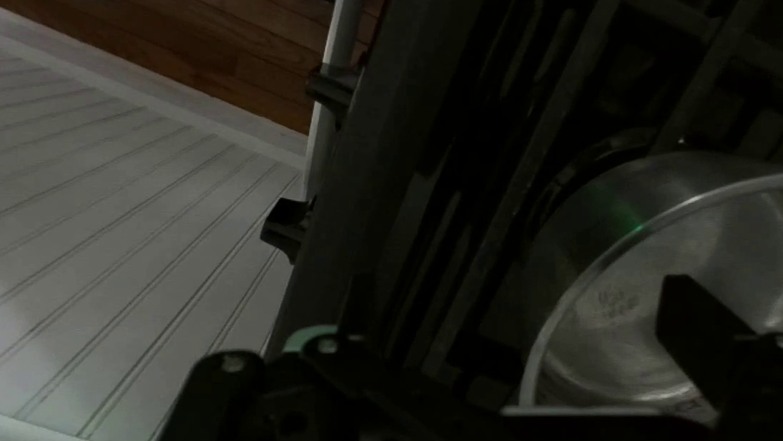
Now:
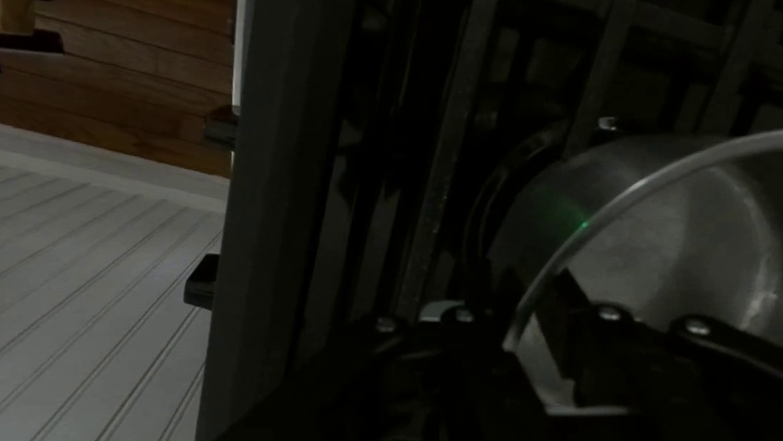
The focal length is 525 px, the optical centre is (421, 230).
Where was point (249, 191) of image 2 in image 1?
[356, 153]
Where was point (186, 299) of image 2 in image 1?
[262, 237]
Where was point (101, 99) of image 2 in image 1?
[164, 26]
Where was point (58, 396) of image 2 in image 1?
[115, 303]
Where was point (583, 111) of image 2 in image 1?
[670, 126]
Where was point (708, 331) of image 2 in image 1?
on the gripper
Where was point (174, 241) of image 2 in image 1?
[221, 176]
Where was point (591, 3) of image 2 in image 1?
[698, 29]
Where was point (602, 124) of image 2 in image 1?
[680, 139]
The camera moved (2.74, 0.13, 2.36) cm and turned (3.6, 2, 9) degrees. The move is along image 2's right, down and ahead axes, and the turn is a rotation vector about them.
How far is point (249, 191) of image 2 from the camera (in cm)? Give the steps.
Same point in image 1: (356, 153)
Lens distortion: small
With the camera's turn undone = (356, 153) rotated by (-3.6, -2, -9) degrees = (329, 198)
Parallax in x = 329 - 249 = 80 px
Pixels from centre = 329 - 421 = -92 px
Depth = (focal length * move right - pixels from centre * move ahead) / parallax = (525 * 2.74 - (-92) * 2.36) / 80 = (1438.5 - (-217.12)) / 80 = 1655.62 / 80 = 20.7 cm
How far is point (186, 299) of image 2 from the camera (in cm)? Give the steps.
Same point in image 1: (262, 237)
Lens distortion: small
With the camera's turn undone = (262, 237) rotated by (-3.6, -2, -9) degrees = (247, 297)
Parallax in x = 247 - 186 = 61 px
Pixels from centre = 247 - 421 = -174 px
Depth = (focal length * move right - pixels from centre * move ahead) / parallax = (525 * 2.74 - (-174) * 2.36) / 61 = (1438.5 - (-410.64)) / 61 = 1849.14 / 61 = 30.3 cm
